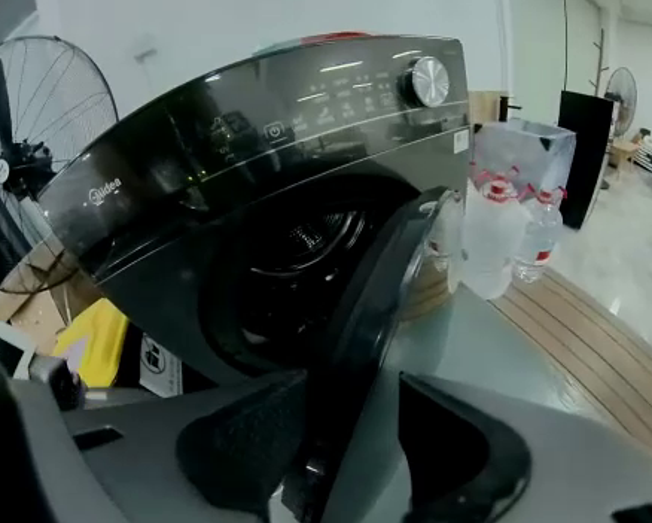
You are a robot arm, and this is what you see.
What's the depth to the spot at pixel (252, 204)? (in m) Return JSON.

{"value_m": 0.24}

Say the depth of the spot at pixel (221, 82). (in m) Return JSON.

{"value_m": 0.17}

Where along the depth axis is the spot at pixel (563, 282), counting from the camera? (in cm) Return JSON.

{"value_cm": 81}

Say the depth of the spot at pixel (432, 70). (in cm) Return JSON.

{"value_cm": 20}

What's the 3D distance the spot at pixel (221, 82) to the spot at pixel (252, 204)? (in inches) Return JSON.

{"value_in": 5}

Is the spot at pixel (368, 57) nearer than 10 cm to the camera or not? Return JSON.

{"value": false}

